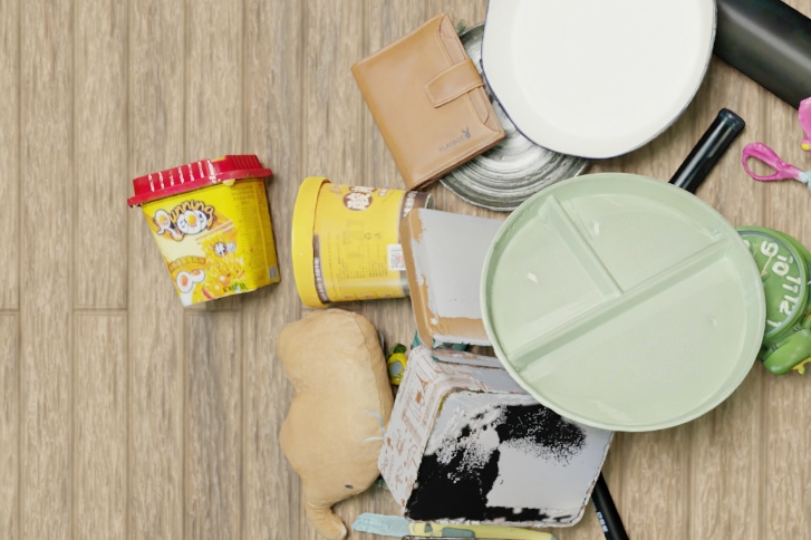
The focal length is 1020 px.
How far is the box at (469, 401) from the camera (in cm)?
86.3
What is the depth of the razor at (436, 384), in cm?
96.2
